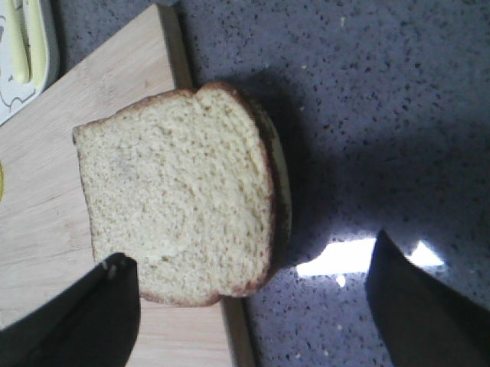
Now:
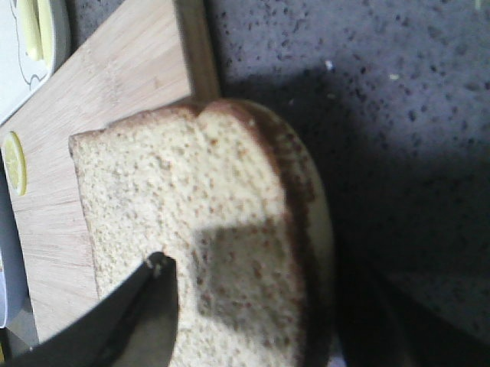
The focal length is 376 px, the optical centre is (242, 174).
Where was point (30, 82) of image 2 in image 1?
[10, 105]
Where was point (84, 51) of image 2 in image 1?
[80, 68]
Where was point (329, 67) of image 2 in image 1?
[267, 65]
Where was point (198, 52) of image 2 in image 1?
[179, 61]
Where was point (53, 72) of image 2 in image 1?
[45, 88]
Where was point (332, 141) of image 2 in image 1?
[271, 110]
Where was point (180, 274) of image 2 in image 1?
moved
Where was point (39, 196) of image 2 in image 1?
[17, 202]
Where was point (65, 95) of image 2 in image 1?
[57, 106]
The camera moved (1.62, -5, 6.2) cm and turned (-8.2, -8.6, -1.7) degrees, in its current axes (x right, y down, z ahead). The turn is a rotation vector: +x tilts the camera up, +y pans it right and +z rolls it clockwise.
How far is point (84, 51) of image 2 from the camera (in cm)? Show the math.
Match in image 1: (80, 68)
Lens distortion: small
Corrected for the turn = (80, 68) rotated by (8.2, 8.6, 1.7) degrees = (141, 10)
Disparity in x = 141 − 84 = 57 px
Pixels from centre = 141 − 242 = -101 px
Depth = (focal length × move right − pixels from centre × move ahead) / disparity = (376 × 1.62 − (-101) × 6.2) / 57 = (609.12 − (-626.2)) / 57 = 1235.32 / 57 = 21.7 cm
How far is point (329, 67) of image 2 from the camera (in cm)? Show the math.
Match in image 1: (267, 65)
Lens distortion: small
Corrected for the turn = (267, 65) rotated by (8.2, 8.6, 1.7) degrees = (332, 2)
Disparity in y = 2 − 67 = -65 px
Pixels from centre = 2 − 174 = -172 px
Depth = (focal length × move down − pixels from centre × move ahead) / disparity = (376 × (-5) − (-172) × 6.2) / (-65) = (-1880 − (-1066.4)) / (-65) = -813.6 / (-65) = 12.5 cm
